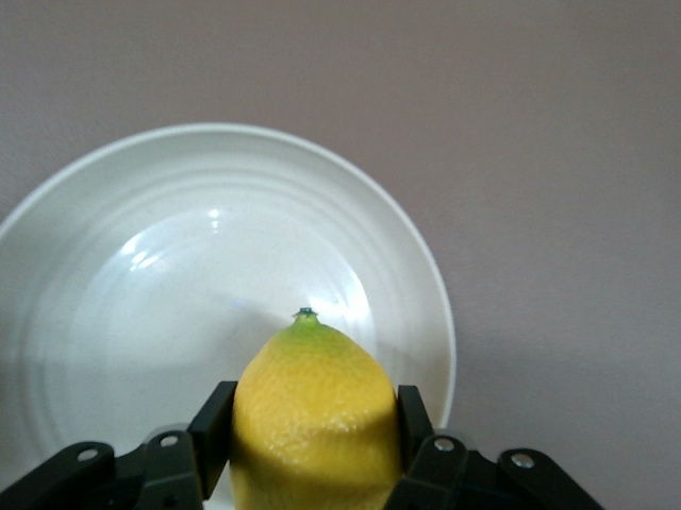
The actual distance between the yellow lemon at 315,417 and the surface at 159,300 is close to 93 millimeters.
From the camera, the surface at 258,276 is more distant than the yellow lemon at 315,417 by 60 millimeters.
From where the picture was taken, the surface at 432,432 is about 123 millimeters away.
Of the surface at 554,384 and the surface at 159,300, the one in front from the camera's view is the surface at 159,300.
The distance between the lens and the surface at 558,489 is 95 millimeters.
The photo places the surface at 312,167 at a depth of 184 millimeters.
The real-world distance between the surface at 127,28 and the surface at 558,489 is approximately 238 millimeters.
